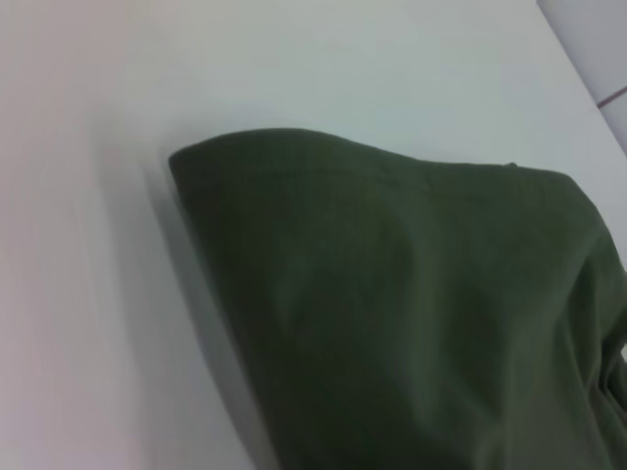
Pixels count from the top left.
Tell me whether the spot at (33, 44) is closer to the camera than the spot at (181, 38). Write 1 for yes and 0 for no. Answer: 1
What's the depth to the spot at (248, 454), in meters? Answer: about 0.192m
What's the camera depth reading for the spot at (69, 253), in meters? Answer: about 0.182m
